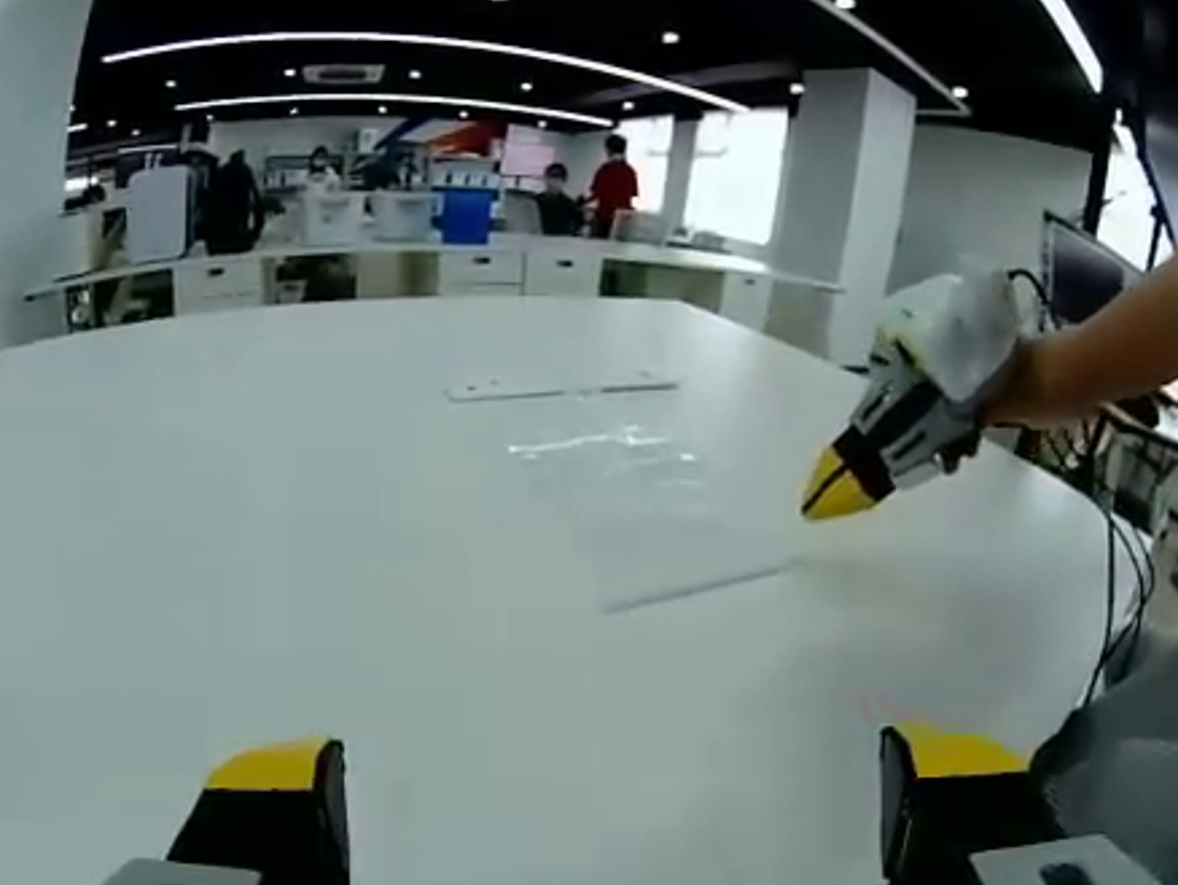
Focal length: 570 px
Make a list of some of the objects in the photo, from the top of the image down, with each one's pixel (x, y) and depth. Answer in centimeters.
1. blue box: [466, 213]; 249.1 cm
2. clear plastic bag: [654, 520]; 41.9 cm

